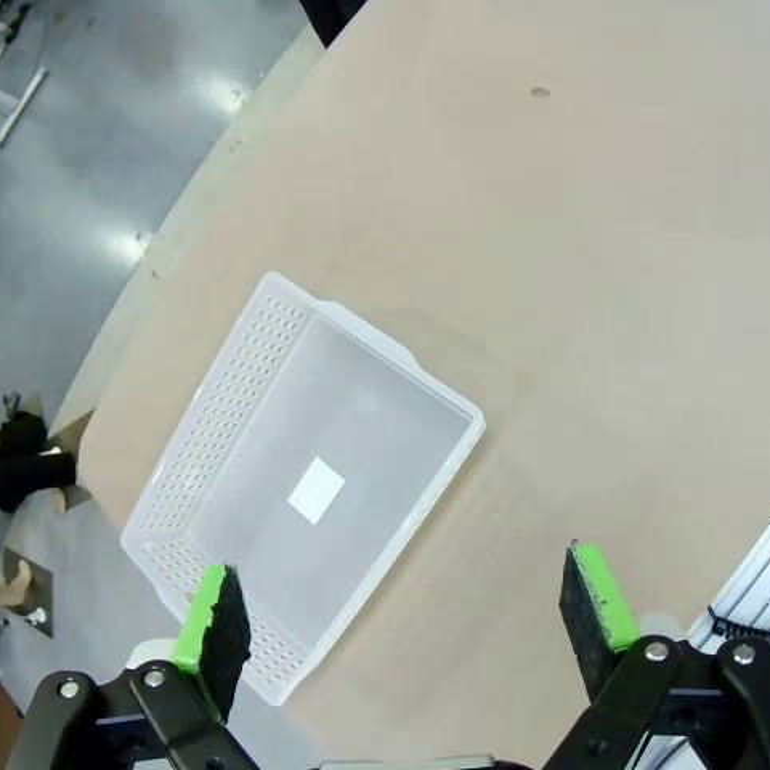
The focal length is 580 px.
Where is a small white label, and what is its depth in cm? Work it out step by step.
Pixel: (315, 490)
Edges: (299, 513), (331, 468)
Size in the image = sqrt((331 - 299)**2 + (513 - 468)**2) = 55 px
Actual size ~ 5.0 cm
Depth = focal length * actual size / size in the image = 580 * 5.0 / 55 = 52.7 cm
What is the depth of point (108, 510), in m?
0.590
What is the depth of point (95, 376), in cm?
178.7
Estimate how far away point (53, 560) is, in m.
1.770
